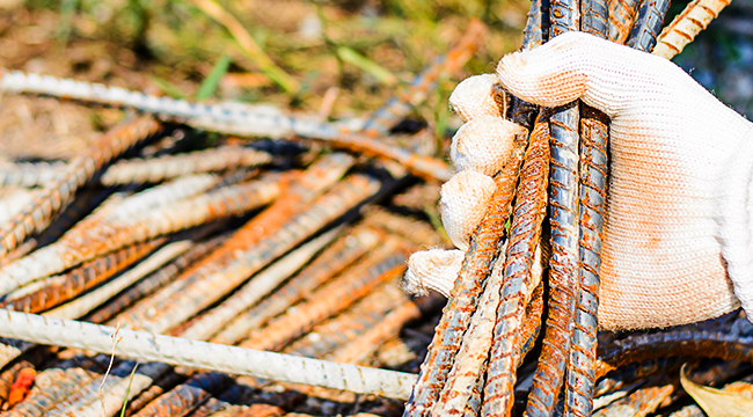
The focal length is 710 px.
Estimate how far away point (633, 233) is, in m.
0.326
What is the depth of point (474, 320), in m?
0.300
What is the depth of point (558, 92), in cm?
30.7
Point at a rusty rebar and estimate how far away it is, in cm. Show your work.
Location: (246, 258)
Edges: (134, 328), (373, 180)
Size in the image = √((373 − 134)² + (328 − 180)²) = 281 px
True size ≈ 17.0 cm
Depth = focal length × true size ÷ size in the image = 710 × 17.0 ÷ 281 = 43.0 cm
